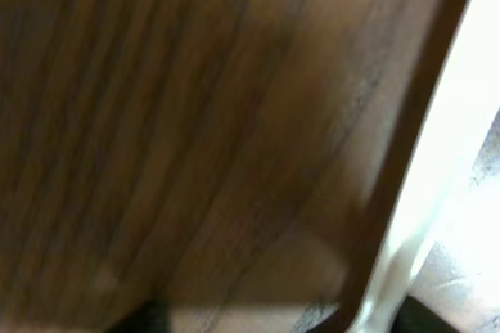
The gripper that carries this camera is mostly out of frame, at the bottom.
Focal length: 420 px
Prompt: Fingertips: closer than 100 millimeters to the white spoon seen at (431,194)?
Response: yes

